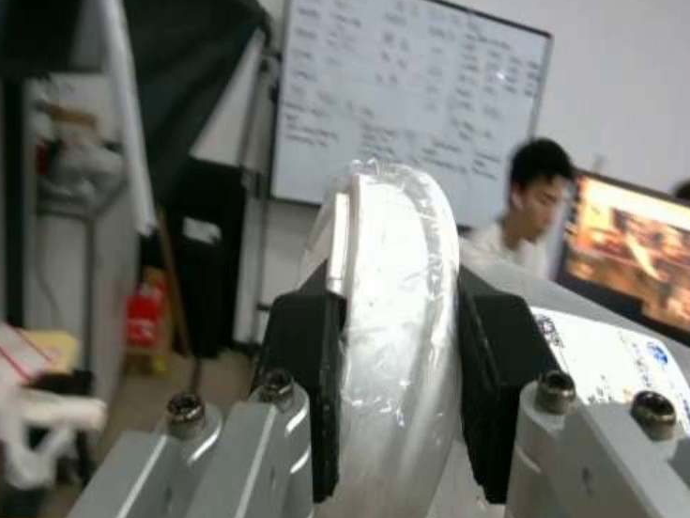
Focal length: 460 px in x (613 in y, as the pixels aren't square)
Q: Pixel (x=218, y=63) is how far from the camera?
A: about 1.09 m
Q: what depth is pixel (x=631, y=290) at
A: about 1.10 m
Q: checking depth order, pixel (x=291, y=37) or pixel (x=5, y=61) nearer the camera?
A: pixel (x=5, y=61)
Q: how far away is pixel (x=173, y=242) from the camera in this shot
A: about 2.50 m
Q: Can you tell if pixel (x=176, y=204) is more than 1 m away from the camera? (Y/N)
A: Y
Q: what is distance between pixel (x=173, y=242) and pixel (x=5, y=61)
A: about 1.79 m
Q: Calculate the distance from pixel (x=291, y=37) to pixel (x=274, y=153).
A: about 0.43 m
Q: How far is pixel (x=274, y=153) from where the picture was taken?
A: about 2.31 m
